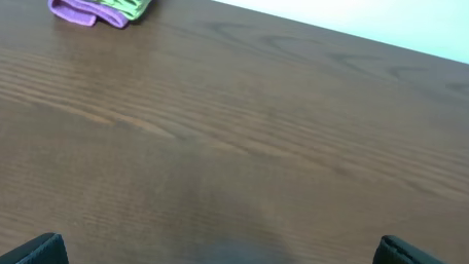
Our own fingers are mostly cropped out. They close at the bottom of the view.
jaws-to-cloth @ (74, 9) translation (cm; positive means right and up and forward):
[-19, +3, +39]
